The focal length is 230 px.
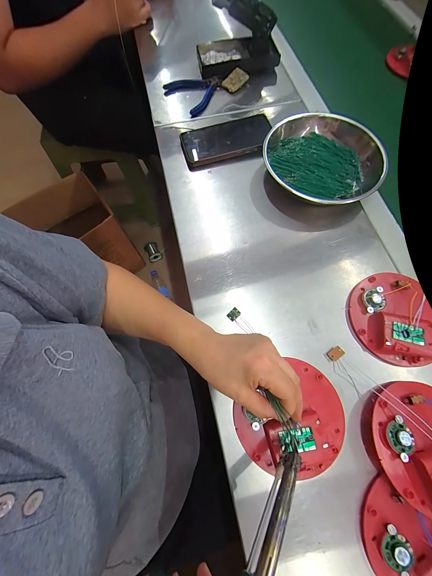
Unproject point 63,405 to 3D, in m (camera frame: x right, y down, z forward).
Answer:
(-0.125, 0.096, 0.189)

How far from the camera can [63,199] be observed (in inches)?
36.89

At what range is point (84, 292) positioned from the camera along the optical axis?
261 mm

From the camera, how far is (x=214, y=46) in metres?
0.508

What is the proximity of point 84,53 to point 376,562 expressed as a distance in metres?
1.067

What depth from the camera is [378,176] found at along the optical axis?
35.1 centimetres

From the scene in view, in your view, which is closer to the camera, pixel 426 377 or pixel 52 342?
pixel 52 342

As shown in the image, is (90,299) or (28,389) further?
(90,299)

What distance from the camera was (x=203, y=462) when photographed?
0.413m

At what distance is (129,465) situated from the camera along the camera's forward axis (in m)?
0.271

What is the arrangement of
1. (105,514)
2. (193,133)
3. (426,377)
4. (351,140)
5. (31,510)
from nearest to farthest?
1. (31,510)
2. (105,514)
3. (426,377)
4. (351,140)
5. (193,133)

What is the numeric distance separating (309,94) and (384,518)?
0.738m

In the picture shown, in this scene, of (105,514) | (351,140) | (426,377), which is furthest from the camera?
(351,140)

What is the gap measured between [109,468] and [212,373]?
0.439ft

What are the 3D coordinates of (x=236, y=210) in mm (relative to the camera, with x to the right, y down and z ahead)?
(33, -126, 375)

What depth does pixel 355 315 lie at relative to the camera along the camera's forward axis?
0.310 m

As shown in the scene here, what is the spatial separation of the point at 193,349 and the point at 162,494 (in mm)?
244

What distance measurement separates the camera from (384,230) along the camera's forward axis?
0.367 m

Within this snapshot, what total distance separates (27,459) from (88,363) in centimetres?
7.2

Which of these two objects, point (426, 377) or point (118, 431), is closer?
point (118, 431)

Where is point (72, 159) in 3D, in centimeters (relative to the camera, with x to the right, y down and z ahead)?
(-55.7, -49.9, 90.1)

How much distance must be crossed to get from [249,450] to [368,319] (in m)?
0.219

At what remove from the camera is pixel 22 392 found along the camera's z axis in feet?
0.545
